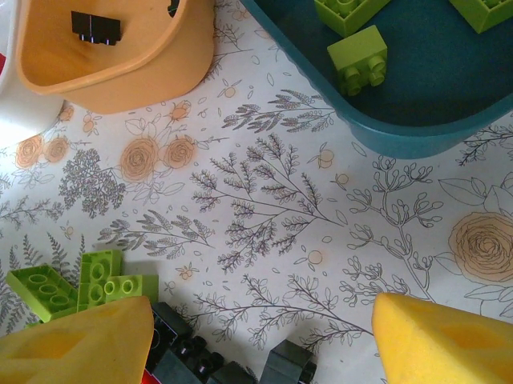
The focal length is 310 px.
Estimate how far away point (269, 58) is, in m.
0.252
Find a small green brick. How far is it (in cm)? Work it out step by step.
Location: (49, 295)
Opposite edges: (28, 305), (59, 275)
Size in pixels = sqrt((59 - 28)^2 + (305 - 275)^2) = 43 px
True size: about 3.6 cm
Depth = focal length * true size / size in pixels = 310 * 3.6 / 43 = 26.0 cm
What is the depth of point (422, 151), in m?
0.166
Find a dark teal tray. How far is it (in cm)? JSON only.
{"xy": [447, 86], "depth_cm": 19.8}
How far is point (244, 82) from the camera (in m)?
0.254
